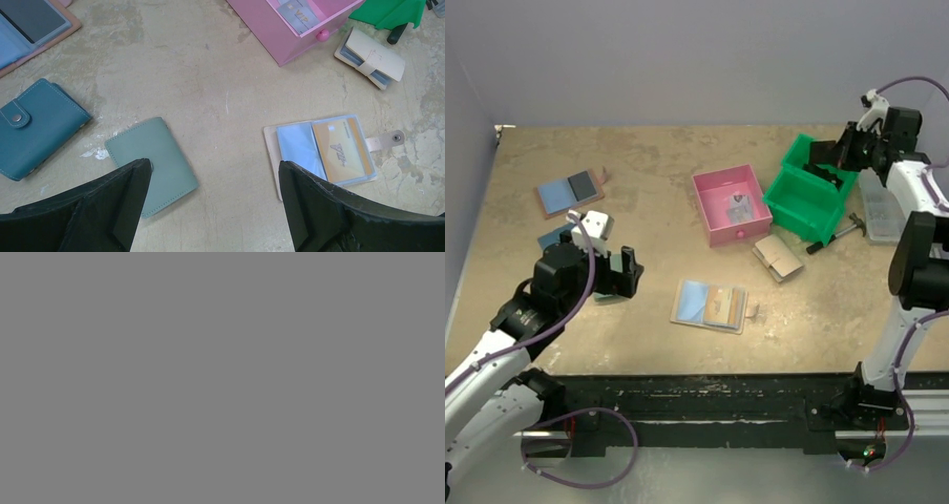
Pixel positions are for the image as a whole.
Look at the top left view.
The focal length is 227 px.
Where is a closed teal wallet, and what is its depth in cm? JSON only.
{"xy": [36, 128], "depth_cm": 26.4}
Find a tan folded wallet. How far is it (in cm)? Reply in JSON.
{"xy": [369, 58], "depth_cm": 36.1}
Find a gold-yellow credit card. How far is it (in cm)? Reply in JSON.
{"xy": [343, 148], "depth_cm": 32.3}
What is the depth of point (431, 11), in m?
0.46
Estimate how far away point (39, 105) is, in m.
0.27
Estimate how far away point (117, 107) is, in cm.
31.1
